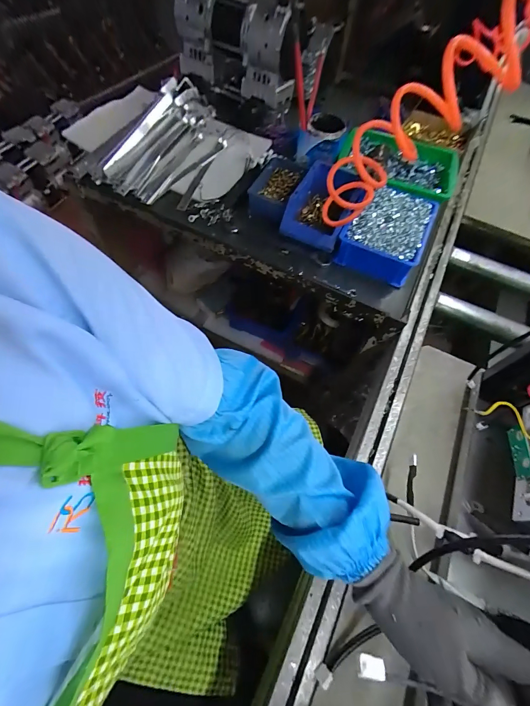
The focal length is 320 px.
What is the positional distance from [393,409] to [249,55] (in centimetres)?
86.4

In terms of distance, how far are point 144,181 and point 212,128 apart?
28.3cm

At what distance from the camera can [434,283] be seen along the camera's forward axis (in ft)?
2.066

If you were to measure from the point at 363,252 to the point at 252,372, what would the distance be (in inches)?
14.87

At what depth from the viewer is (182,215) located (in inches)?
26.12

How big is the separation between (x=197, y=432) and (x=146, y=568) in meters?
0.112

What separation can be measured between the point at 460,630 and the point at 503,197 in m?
1.158

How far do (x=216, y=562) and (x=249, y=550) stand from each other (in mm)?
60

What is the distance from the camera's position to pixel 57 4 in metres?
1.758

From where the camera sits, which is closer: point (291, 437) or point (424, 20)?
point (291, 437)

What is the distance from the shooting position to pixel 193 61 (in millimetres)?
799

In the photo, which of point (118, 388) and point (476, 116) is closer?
point (118, 388)

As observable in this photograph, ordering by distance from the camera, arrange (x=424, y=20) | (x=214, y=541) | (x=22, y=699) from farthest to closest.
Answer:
(x=424, y=20) → (x=214, y=541) → (x=22, y=699)

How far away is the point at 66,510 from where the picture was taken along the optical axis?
0.175 m

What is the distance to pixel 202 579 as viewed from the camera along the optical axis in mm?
518

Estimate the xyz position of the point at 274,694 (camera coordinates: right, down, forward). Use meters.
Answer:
(0.010, 0.369, 0.343)

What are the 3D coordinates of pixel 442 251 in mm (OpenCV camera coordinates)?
(385, -221, 690)

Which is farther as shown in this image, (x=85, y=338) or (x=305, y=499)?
(x=305, y=499)

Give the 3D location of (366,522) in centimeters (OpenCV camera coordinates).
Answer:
(8.6, 14.4, 27.0)

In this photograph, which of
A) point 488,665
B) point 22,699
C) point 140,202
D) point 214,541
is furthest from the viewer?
point 140,202

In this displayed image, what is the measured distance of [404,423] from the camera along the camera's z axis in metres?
0.498

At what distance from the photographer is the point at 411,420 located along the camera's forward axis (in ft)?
1.644

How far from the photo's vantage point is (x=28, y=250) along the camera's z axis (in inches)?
6.13
